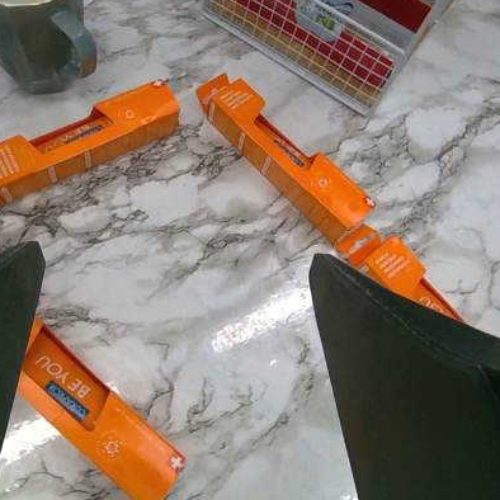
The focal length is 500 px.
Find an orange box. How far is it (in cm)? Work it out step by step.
Pixel: (100, 413)
Endpoints: (69, 439), (114, 392)
Size in pixels = sqrt((114 - 69)^2 + (439 - 392)^2) = 65 px
True size ≈ 3.7 cm
Depth = focal length * true size / size in pixels = 500 * 3.7 / 65 = 28.5 cm
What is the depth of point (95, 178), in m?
0.41
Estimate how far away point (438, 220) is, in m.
0.42
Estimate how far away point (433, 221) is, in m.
0.42
